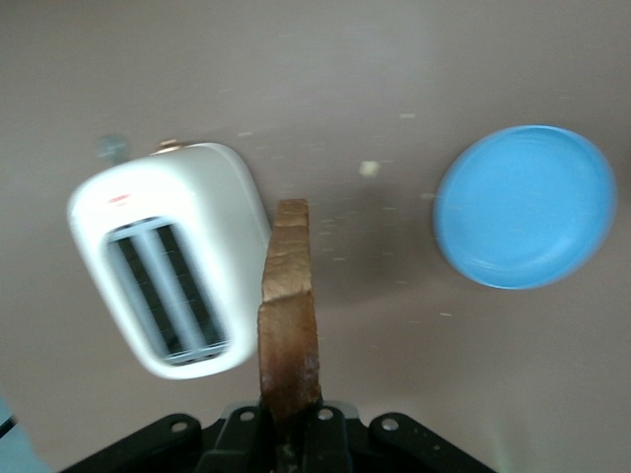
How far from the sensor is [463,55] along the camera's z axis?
426 millimetres

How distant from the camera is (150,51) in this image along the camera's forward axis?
1.458 ft

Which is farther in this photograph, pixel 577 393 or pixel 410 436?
pixel 577 393

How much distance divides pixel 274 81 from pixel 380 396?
46.2 centimetres

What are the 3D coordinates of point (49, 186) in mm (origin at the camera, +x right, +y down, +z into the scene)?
(-357, -72, 503)

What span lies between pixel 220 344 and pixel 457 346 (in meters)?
0.337

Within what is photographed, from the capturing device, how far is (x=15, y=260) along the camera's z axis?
1.770 feet

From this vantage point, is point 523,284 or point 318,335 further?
point 318,335

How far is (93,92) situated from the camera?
0.463 metres

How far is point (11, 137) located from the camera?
486mm

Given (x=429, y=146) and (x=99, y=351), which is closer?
(x=429, y=146)

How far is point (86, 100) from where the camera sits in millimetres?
466

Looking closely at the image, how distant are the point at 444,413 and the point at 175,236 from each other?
46.9 cm

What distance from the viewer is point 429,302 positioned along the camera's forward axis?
0.519 metres

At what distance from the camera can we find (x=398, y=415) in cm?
11.5

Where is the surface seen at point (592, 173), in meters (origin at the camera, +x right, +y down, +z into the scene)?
(0.317, -0.077, 0.439)

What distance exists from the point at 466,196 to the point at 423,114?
0.367ft
